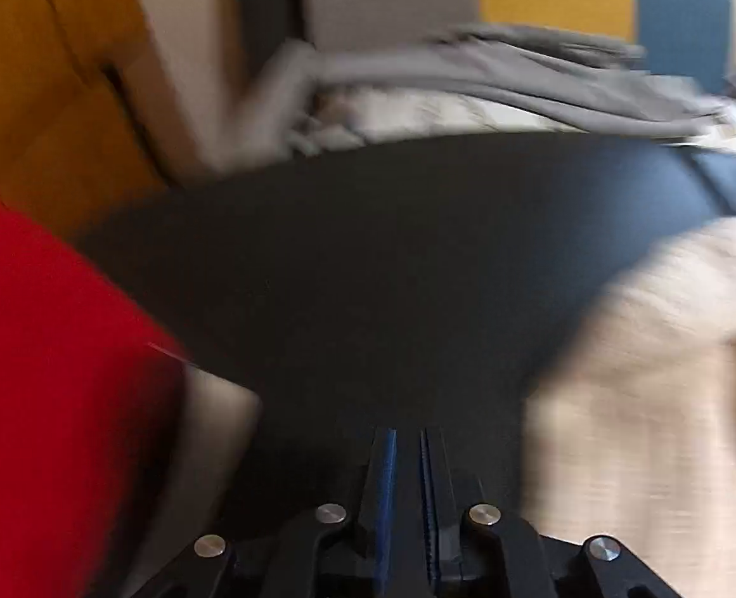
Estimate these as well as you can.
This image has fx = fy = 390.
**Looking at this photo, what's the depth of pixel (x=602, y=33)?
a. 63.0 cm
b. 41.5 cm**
a

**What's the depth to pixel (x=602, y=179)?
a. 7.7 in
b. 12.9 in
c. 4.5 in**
b

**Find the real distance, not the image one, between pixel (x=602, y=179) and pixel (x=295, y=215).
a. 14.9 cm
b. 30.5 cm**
b

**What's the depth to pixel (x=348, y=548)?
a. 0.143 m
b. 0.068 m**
b

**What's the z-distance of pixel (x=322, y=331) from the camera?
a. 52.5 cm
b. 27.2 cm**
b

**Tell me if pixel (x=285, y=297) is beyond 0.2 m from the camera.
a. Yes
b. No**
a

